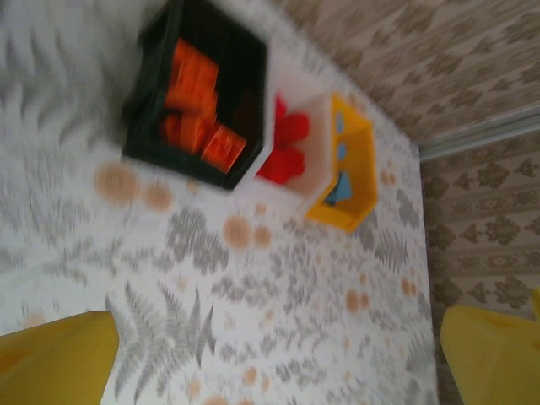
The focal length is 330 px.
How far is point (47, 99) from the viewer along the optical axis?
10.76 inches

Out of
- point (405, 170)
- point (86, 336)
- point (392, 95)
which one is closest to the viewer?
point (86, 336)

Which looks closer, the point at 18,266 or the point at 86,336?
the point at 86,336

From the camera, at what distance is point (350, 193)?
49.3 cm

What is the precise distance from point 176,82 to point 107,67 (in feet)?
0.218

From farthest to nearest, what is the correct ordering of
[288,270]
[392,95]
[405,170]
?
[405,170] → [392,95] → [288,270]

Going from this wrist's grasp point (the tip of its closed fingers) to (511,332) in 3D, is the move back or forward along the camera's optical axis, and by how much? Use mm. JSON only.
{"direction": "back", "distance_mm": 21}

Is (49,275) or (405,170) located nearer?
(49,275)

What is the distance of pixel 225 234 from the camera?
1.253ft

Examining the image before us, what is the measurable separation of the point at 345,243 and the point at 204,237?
28.4 centimetres

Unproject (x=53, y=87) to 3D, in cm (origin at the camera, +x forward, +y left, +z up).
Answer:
(27.8, 18.8, 9.9)

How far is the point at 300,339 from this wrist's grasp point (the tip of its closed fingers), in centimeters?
37.7

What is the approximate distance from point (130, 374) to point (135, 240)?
0.115 meters

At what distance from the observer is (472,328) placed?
80 millimetres

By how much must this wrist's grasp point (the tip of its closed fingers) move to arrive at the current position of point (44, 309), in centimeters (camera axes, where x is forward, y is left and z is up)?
(15.2, 17.4, -4.6)

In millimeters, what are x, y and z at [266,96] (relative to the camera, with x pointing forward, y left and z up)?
(359, 7, 116)

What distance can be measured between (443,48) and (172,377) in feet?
2.274

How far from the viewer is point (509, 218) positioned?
29.95 inches

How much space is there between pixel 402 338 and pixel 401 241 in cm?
20.1

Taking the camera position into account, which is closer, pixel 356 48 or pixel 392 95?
pixel 356 48

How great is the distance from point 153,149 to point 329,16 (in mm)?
439

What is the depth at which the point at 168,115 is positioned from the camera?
327 millimetres

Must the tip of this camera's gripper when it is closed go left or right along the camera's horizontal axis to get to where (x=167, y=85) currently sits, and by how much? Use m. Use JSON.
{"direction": "left", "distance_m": 0.088}

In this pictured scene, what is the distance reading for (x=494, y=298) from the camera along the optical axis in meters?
0.737

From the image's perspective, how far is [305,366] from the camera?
435 millimetres

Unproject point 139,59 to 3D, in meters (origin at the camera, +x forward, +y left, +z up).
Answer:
(0.343, 0.140, 0.151)

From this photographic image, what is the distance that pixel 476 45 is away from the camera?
23.82 inches
